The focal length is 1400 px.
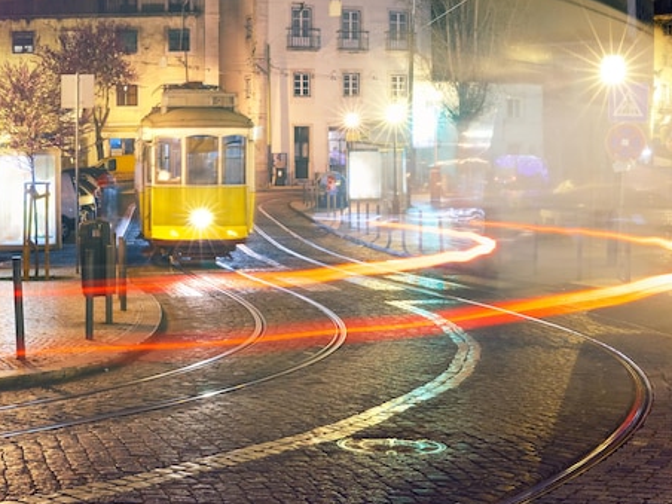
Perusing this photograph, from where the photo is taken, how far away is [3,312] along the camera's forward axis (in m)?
17.8

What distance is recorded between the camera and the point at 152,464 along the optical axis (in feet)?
29.8

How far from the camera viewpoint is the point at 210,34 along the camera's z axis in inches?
3002

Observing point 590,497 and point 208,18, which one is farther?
point 208,18

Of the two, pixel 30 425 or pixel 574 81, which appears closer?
pixel 30 425

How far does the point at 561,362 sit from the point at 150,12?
64.6 meters

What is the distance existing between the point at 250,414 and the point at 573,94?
50504 mm

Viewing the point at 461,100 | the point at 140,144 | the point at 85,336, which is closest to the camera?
the point at 85,336

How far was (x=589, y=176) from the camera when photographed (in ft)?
196

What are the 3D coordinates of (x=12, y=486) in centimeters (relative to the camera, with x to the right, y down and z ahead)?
(-195, 142, 835)

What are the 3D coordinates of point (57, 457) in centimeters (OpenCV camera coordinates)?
(-187, 138, 933)

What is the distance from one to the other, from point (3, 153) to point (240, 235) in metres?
5.24

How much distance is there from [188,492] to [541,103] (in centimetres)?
6398

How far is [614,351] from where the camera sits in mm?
15148

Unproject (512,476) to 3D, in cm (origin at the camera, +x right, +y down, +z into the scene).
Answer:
(110, 140, 874)

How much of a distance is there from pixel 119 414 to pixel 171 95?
58.4 feet

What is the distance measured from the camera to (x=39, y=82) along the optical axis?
209ft

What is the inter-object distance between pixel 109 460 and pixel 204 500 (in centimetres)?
141

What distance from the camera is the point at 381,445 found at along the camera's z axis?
981 centimetres

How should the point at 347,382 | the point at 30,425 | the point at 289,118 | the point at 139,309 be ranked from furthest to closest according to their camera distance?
1. the point at 289,118
2. the point at 139,309
3. the point at 347,382
4. the point at 30,425

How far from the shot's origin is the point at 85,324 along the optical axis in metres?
16.4

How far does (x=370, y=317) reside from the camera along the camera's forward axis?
18497 mm

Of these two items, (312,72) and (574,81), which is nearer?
(574,81)
